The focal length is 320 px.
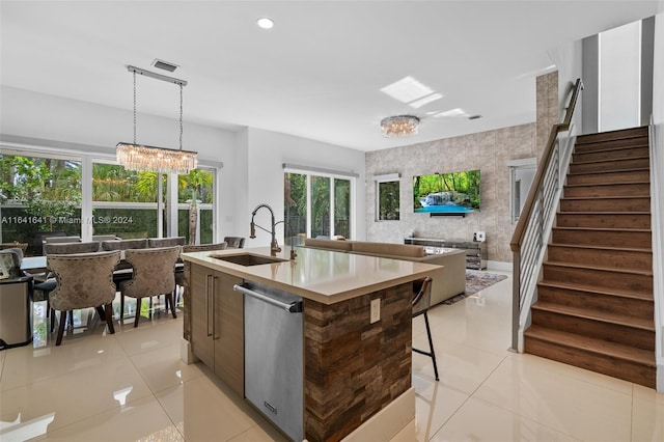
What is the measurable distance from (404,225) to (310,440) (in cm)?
734

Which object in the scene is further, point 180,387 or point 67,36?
point 67,36

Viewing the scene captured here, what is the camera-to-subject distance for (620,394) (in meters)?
2.16

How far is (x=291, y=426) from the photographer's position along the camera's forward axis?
1616 millimetres

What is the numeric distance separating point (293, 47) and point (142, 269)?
288 centimetres

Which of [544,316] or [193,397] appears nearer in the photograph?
[193,397]

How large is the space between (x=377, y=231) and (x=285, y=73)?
5.84 metres

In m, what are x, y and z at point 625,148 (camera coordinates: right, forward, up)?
(3.91, 4.29, 0.96)

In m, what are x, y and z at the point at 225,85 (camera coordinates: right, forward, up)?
(-1.47, 4.44, 1.87)

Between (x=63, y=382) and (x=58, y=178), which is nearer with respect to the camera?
(x=63, y=382)

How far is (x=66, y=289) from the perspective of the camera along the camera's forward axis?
302 cm

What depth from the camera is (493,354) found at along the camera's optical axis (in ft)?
9.11

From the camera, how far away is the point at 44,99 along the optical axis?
15.3 feet

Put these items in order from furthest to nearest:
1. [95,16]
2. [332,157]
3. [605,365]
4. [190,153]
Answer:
1. [332,157]
2. [190,153]
3. [95,16]
4. [605,365]

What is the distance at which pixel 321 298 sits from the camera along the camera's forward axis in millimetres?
1353

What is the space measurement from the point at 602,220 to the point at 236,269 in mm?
3904

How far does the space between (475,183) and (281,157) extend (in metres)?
4.30

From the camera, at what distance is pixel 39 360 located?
269cm

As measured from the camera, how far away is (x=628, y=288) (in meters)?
2.83

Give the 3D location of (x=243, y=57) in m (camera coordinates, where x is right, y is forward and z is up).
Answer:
(-1.01, 3.66, 1.86)

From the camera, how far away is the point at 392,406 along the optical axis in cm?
178

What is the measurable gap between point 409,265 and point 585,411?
139 cm

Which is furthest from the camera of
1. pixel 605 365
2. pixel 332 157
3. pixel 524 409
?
pixel 332 157
